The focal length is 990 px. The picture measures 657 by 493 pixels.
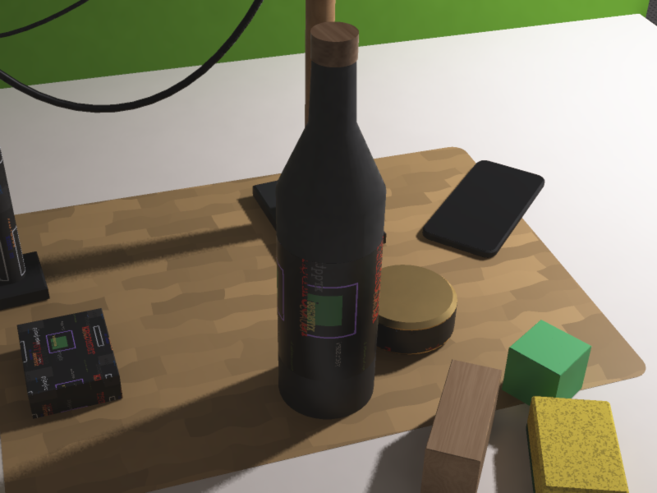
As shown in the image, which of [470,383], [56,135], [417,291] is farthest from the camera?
[56,135]

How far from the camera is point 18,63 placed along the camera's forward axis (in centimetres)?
117.1

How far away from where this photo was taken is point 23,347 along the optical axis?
0.778m

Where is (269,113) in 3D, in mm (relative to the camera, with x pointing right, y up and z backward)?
(-68, 154, -1145)

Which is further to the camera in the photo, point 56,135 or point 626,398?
point 56,135

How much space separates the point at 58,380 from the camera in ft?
2.457

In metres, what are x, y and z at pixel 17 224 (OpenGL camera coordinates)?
(-0.301, 0.021, -0.957)

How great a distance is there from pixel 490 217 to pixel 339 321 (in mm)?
318

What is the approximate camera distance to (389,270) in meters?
0.852

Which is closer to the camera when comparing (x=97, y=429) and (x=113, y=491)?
(x=113, y=491)

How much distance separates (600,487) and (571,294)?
0.253 meters

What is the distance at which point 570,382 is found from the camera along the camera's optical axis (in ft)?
2.494

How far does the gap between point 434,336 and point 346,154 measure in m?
0.227

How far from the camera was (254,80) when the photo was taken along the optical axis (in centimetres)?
121.3

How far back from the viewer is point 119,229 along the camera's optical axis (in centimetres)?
95.3

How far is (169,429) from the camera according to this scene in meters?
0.746

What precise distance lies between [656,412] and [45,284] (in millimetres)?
519
